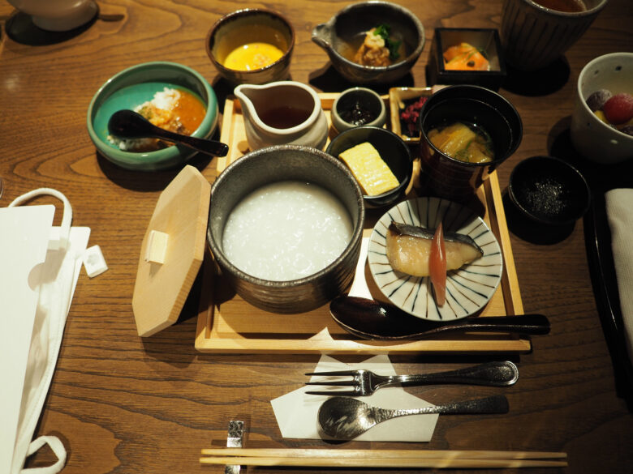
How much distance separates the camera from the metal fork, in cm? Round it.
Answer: roughly 32 centimeters
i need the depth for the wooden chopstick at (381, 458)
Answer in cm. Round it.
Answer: roughly 29 centimeters
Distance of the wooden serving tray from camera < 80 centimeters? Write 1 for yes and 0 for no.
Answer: 1
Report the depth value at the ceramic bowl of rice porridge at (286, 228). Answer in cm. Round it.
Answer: roughly 34 centimeters
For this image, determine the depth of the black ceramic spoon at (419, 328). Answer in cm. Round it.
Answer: roughly 32 centimeters
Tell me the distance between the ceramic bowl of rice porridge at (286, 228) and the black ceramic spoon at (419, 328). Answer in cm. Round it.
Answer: roughly 12 centimeters
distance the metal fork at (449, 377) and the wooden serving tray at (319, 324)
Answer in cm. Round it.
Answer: roughly 10 centimeters
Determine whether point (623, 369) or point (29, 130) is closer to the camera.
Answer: point (623, 369)
